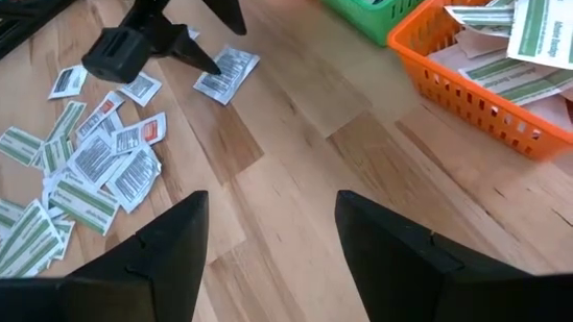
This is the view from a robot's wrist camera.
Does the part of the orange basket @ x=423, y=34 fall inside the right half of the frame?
Yes
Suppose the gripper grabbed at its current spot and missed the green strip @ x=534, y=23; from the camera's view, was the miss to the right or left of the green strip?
Left
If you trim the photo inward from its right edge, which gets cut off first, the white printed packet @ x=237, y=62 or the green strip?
The green strip
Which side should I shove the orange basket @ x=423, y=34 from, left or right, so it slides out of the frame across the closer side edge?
Left
